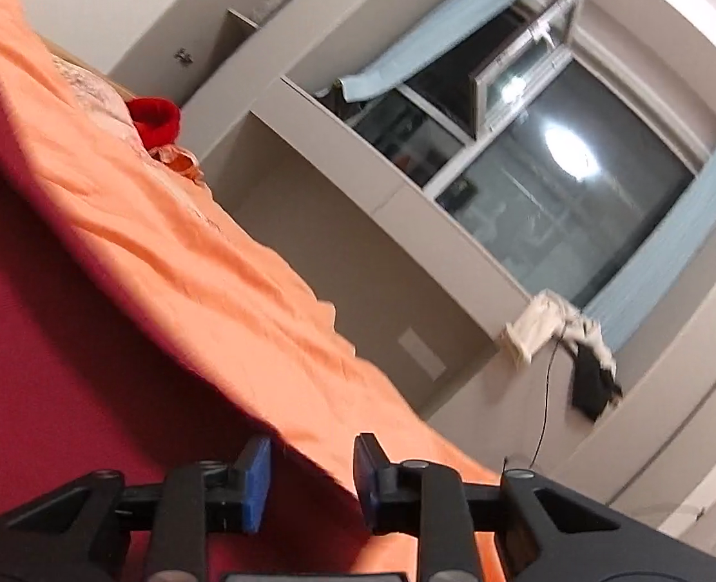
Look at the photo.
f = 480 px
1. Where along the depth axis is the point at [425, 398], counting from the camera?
Around 2.219 m.
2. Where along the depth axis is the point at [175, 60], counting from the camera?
Around 1.995 m.
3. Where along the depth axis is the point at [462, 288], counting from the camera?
Around 1.701 m.
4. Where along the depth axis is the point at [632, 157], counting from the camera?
Around 2.446 m.
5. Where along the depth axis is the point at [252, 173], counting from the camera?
Around 2.294 m.
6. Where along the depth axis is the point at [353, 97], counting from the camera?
Around 2.010 m.
